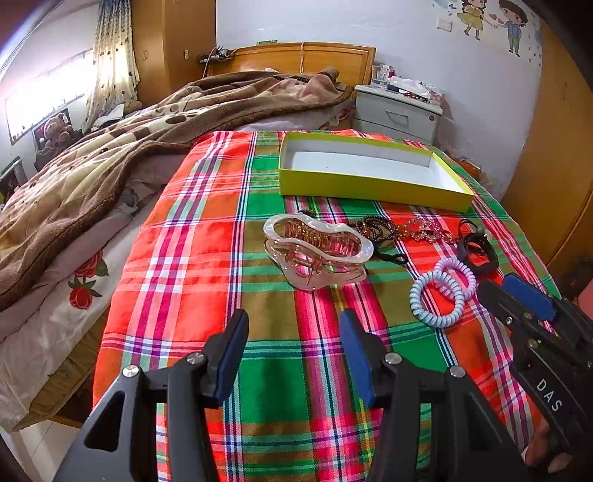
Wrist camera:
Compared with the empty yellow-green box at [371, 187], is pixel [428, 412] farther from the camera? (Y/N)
N.
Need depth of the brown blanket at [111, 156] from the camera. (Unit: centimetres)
48.0 centimetres, roughly.
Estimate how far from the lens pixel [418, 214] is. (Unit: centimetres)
I'd say 25.3 centimetres.
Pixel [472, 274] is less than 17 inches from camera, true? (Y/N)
Y.
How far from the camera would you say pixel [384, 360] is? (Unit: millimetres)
About 75 millimetres from the camera.
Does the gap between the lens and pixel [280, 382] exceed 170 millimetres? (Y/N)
N.
